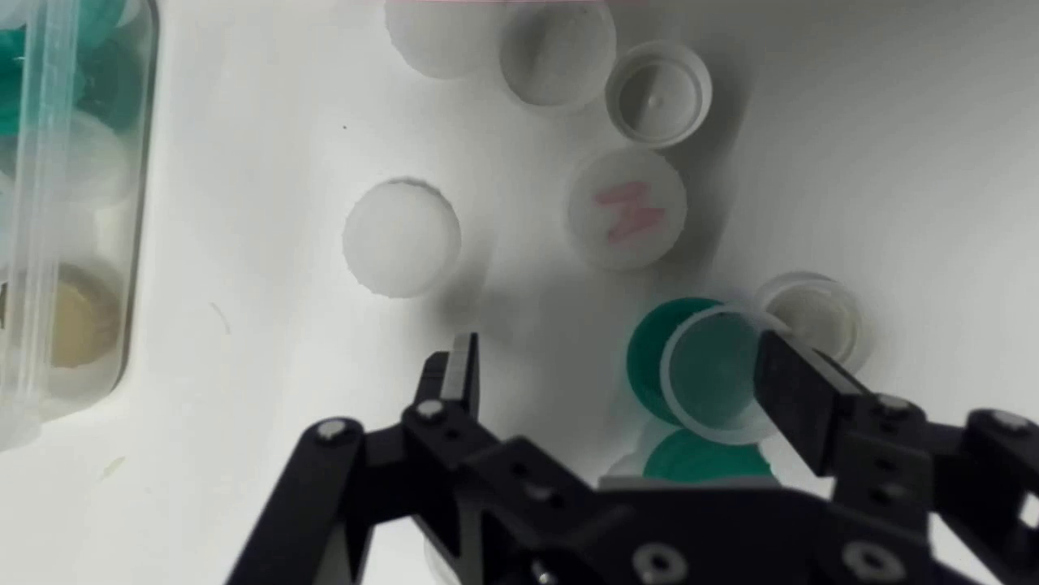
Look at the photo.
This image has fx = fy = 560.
Query: What's the camera's distance to the lunch box (cm)?
Result: 17.4
Query: From the camera, how far is the green cap located at (648, 358) (cm)?
Result: 17.8
Query: check: width of the loose white cap located at (402, 238) < 6 cm? Yes or no?
Result: yes
Query: What distance separates the loose white cap located at (402, 238) from the camera (cm)?
Result: 18.8
